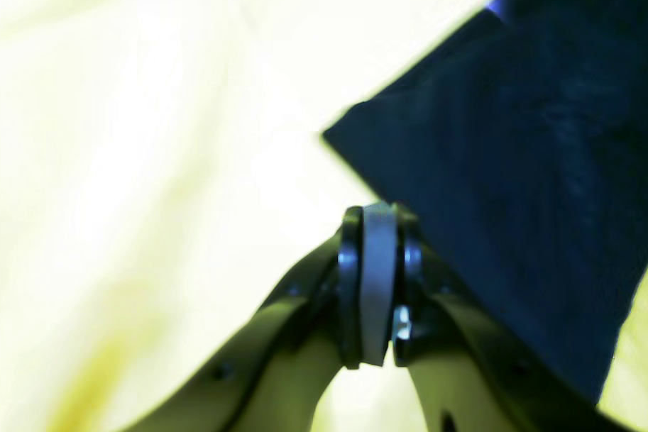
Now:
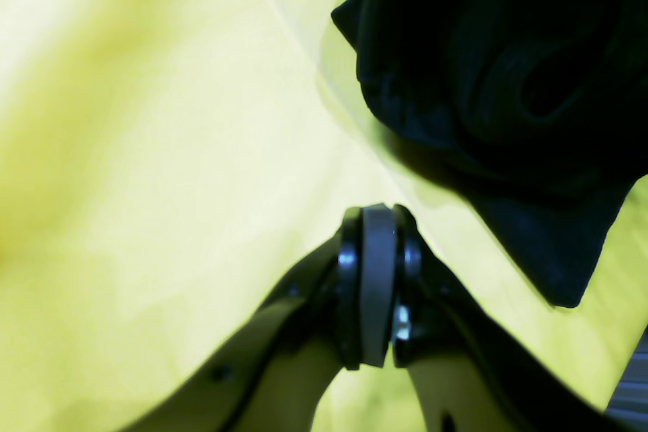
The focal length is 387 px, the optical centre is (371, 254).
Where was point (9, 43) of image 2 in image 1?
[102, 176]
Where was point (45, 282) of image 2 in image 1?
[143, 381]
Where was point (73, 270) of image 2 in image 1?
[164, 367]
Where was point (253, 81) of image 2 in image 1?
[299, 178]
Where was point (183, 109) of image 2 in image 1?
[243, 212]
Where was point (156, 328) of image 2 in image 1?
hidden
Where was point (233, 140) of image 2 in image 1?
[286, 234]
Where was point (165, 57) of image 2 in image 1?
[224, 168]
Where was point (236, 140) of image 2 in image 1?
[289, 233]
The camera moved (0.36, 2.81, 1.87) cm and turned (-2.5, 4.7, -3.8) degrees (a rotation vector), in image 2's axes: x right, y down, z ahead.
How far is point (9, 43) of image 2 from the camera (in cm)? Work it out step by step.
Match in image 1: (102, 176)
Lens distortion: too large to triangulate
Depth by eye ≈ 14.0 cm
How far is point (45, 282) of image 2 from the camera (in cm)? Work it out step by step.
Match in image 1: (143, 381)
Lens distortion: small
Corrected for the turn = (143, 381) rotated by (2.5, -4.7, 3.8) degrees = (93, 352)
Shift in y = 352 - 282 = 70 px
Pixels from centre = 352 - 254 = 98 px
Depth = (focal length * move down - pixels from centre * move ahead) / shift = (387 * 2.81 - 98 * 1.87) / 70 = (1087.47 - 183.26) / 70 = 904.21 / 70 = 12.9 cm
